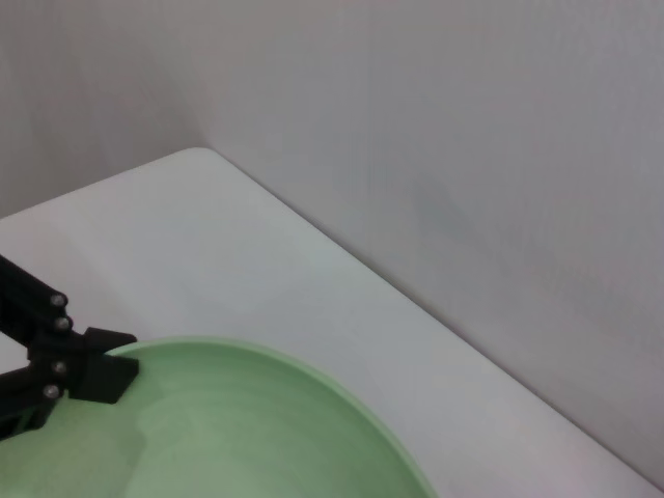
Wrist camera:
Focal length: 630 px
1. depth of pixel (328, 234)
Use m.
0.601 meters
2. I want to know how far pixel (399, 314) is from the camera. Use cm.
52.8 centimeters
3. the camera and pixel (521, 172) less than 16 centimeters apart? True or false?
False
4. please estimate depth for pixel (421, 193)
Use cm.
46.6 centimeters
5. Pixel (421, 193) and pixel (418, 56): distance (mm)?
103 millimeters
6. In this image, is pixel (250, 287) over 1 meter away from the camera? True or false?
False
